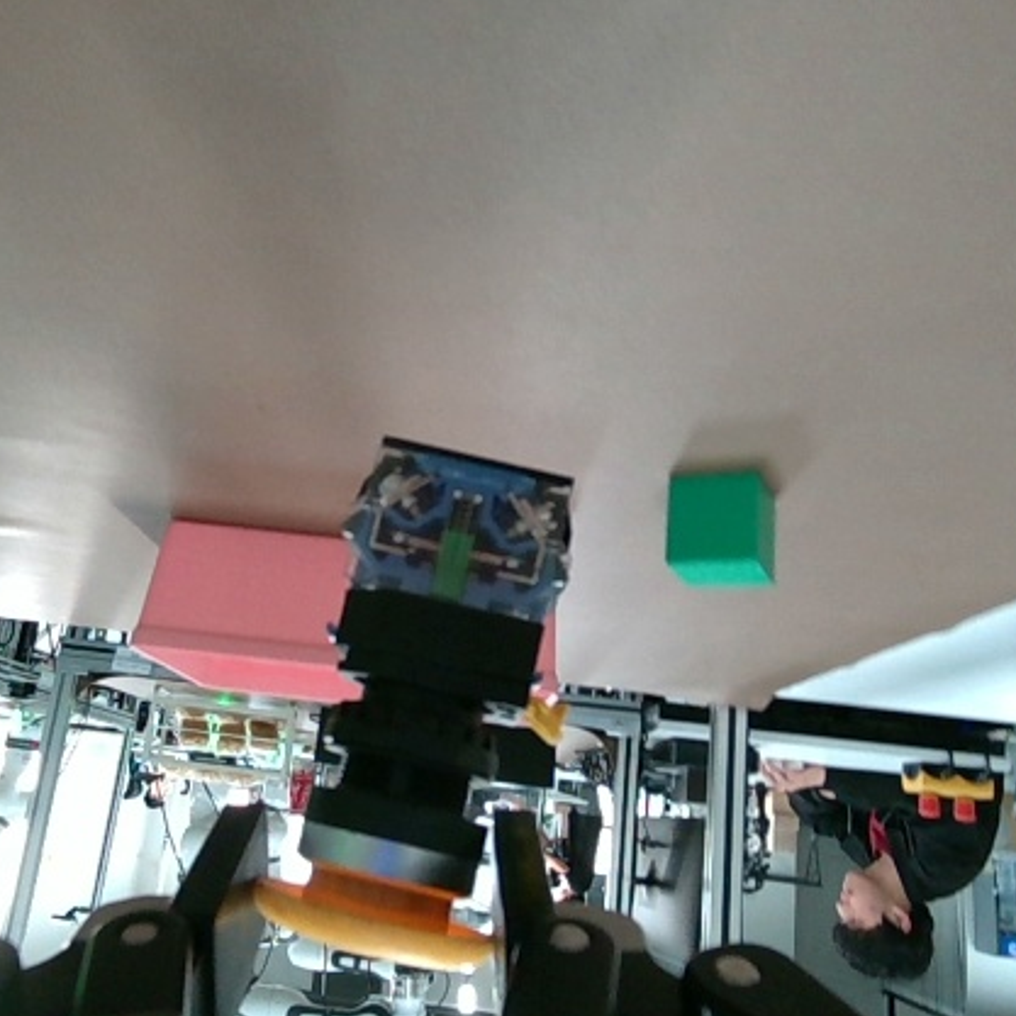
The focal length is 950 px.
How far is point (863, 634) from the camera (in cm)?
83.0
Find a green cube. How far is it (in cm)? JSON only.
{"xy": [717, 512], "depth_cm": 50.4}
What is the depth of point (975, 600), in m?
0.687
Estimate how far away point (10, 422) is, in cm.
55.9
